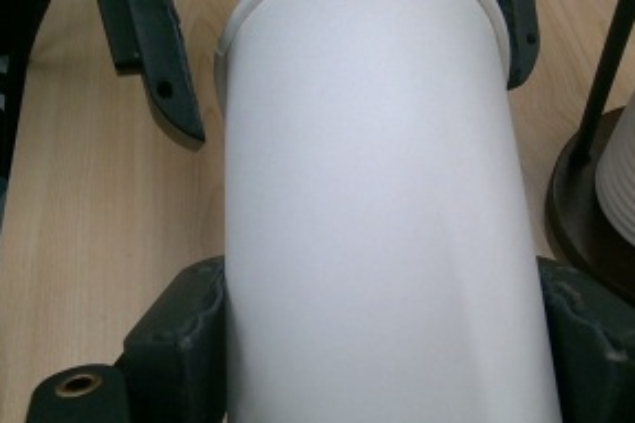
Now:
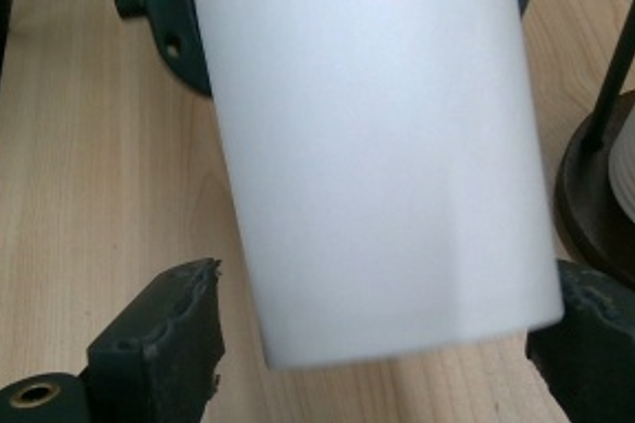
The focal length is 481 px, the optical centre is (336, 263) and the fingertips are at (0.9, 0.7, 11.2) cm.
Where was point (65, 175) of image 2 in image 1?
[82, 187]
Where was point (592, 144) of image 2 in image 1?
[579, 159]
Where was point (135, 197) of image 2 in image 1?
[149, 208]
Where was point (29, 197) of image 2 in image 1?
[49, 208]
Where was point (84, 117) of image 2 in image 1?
[101, 133]
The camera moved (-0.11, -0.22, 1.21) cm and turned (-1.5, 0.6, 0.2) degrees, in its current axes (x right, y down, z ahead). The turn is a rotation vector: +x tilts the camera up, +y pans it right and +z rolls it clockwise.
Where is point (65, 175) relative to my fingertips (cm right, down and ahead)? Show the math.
In image 1: (82, 187)
Lens distortion: small
Corrected for the turn = (82, 187) rotated by (1.5, -0.6, -0.2) degrees = (74, 174)
Disparity in x = 74 − 65 = 9 px, too small to triangulate
Depth ≈ 25.5 cm
Right of the camera ≈ -14.5 cm
Down from the camera ≈ -4.8 cm
Offset = (right, down, depth) − fingertips = (-14.5, -4.8, 25.5) − (0.9, 0.7, 11.2) = (-15.4, -5.5, 14.3) cm
Would closing now pinch that exact spot? no
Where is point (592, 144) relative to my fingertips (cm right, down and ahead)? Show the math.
In image 1: (579, 159)
Lens distortion: small
Corrected for the turn = (579, 159) rotated by (1.5, -0.6, -0.2) degrees = (574, 145)
Disparity in x = 574 − 592 = -18 px
Pixels from centre = 574 − 336 = 238 px
Depth = (focal length × move right − pixels from centre × move ahead) / disparity = (481 × (-0.11) − 238 × 1.21) / (-18) = (-52.91 − 287.98) / (-18) = -340.89 / (-18) = 18.9 cm
Right of the camera = (x − centre x) × depth / focal length = (592 − 336) × 18.9 / 481 = 10.1 cm
Down from the camera = (y − centre y) × depth / focal length = (144 − 263) × 18.9 / 481 = -4.7 cm
Offset = (right, down, depth) − fingertips = (10.1, -4.7, 18.9) − (0.9, 0.7, 11.2) = (9.2, -5.4, 7.7) cm
Would closing now pinch that exact spot? no
